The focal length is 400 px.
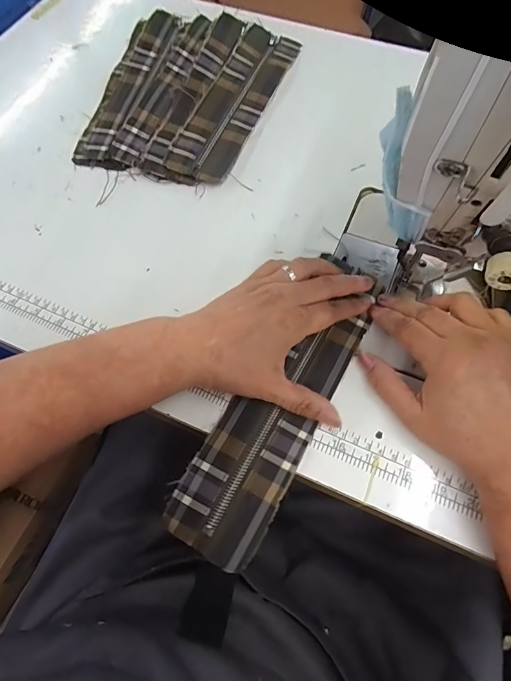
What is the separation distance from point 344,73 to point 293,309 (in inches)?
13.31

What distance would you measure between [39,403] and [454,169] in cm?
27.3

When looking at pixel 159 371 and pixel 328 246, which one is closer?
pixel 159 371

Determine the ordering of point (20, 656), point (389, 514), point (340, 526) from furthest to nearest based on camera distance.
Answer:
point (340, 526)
point (389, 514)
point (20, 656)

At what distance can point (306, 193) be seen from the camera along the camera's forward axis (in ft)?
1.312

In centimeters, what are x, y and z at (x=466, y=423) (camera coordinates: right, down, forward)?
(13.9, 5.4, 26.1)

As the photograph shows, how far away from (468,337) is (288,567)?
31.1 cm

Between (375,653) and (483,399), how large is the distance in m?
0.278

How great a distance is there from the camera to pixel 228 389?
28.9 centimetres

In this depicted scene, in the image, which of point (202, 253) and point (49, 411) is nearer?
point (49, 411)

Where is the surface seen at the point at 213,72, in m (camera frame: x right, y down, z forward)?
(-0.047, -0.304, 0.451)

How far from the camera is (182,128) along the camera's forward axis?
42.3 cm

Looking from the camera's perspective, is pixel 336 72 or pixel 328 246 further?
pixel 336 72

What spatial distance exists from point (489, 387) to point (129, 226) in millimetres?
337

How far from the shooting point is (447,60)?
17.4 cm

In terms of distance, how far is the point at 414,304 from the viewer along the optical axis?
12.33 inches

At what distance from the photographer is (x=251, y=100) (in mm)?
447

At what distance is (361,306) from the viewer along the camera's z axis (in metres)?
0.333

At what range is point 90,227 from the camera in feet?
1.276

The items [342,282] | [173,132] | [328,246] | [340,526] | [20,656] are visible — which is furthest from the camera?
[340,526]

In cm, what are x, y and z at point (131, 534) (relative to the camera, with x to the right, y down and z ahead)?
(-12.5, 19.6, 40.2)

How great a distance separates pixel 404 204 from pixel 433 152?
1.61 inches

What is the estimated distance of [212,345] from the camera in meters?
0.283
